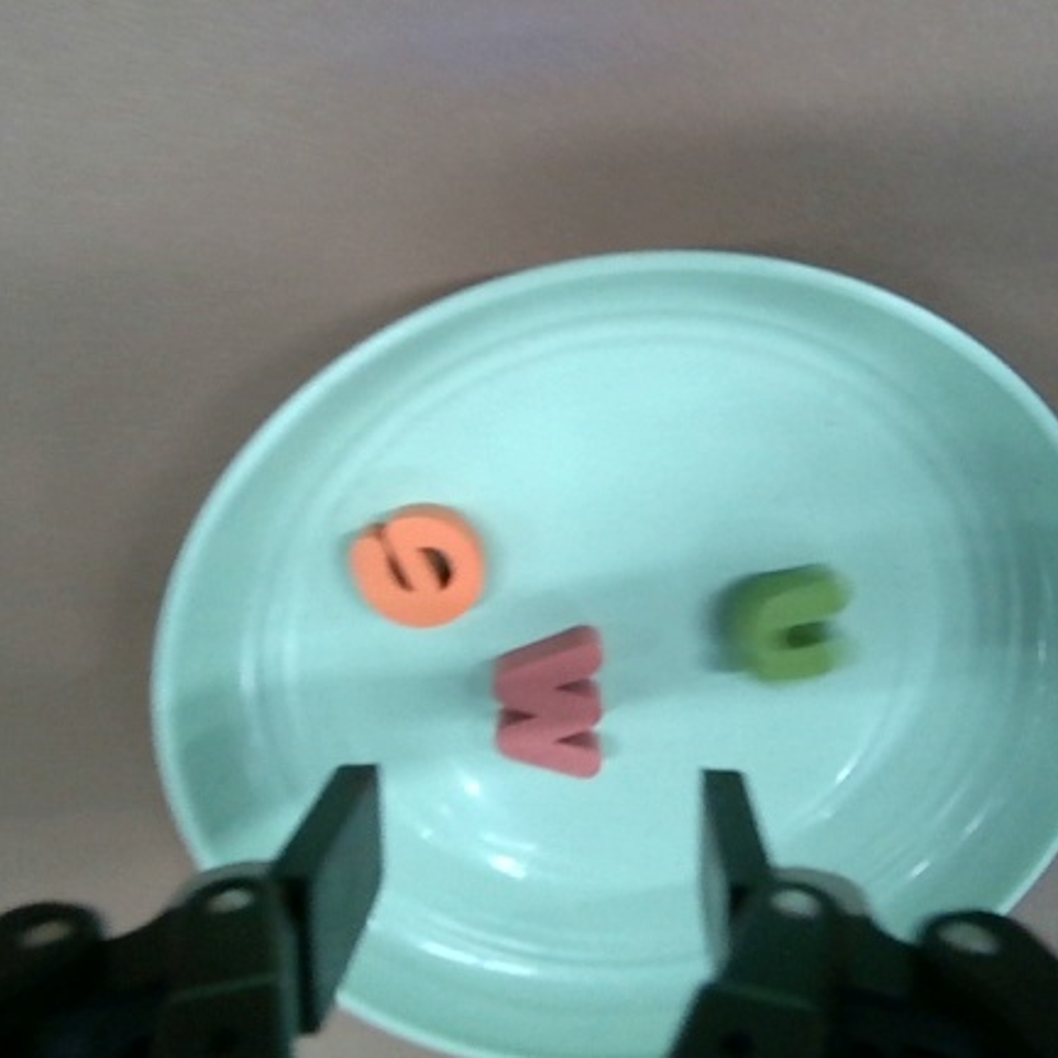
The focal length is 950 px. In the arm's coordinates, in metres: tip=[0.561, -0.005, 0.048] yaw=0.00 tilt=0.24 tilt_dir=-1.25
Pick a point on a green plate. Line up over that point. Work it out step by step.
Green plate: at (919, 448)
Where the gripper would land: (539, 677)
Error right in the picture ≈ 0.079 m
Error up in the picture ≈ 0.050 m
Picture right, in the arm's axes = (cos(yaw), sin(yaw)) = (cos(0.00), sin(0.00)) = (1.000, 0.000)
Picture up, in the arm's axes = (-sin(yaw), cos(yaw)) = (0.000, 1.000)
Move = error right * picture right + error up * picture up = 0.079 * (1.000, 0.000) + 0.050 * (0.000, 1.000) = (0.079, 0.050) m
Target = tip + move = (0.561, -0.005) + (0.079, 0.050) = (0.640, 0.045) m
Length of the move = sqrt(0.079^2 + 0.050^2) = 0.093 m
Lined up before the move (within 0.02 m)? 0.093 >= 0.02, so no
